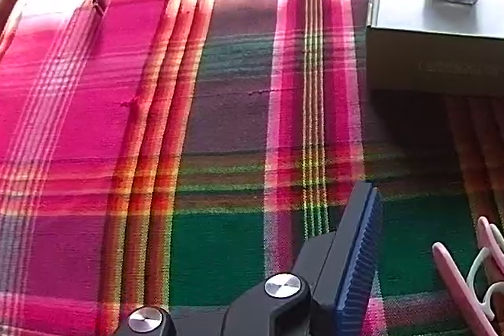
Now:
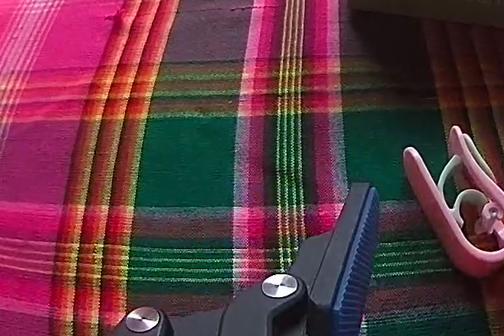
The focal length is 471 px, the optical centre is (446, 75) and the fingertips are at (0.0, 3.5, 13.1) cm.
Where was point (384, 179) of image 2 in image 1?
[414, 271]
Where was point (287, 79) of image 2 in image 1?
[311, 170]
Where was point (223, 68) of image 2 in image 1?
[246, 159]
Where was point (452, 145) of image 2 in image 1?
[480, 236]
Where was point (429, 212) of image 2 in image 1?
[460, 303]
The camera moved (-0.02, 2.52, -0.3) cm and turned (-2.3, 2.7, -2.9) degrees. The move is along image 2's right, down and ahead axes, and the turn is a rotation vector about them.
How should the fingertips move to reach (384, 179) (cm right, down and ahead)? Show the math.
Same point in image 1: (414, 271)
Lens distortion: too large to triangulate
Depth ≈ 15.7 cm
Right of the camera = (x − centre x) × depth / focal length = (384 − 446) × 15.7 / 471 = -2.1 cm
Down from the camera = (y − centre y) × depth / focal length = (179 − 75) × 15.7 / 471 = 3.5 cm
Offset = (right, down, depth) − fingertips = (-2.1, 3.5, 15.7) − (0.0, 3.5, 13.1) = (-2.1, 0.0, 2.6) cm
Between the fingers? no
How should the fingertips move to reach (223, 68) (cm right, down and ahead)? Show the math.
Same point in image 1: (246, 159)
Lens distortion: too large to triangulate
Depth ≈ 17.3 cm
Right of the camera ≈ -8.9 cm
Down from the camera ≈ -0.3 cm
Offset = (right, down, depth) − fingertips = (-8.9, -0.3, 17.3) − (0.0, 3.5, 13.1) = (-8.9, -3.8, 4.2) cm
Between the fingers? no
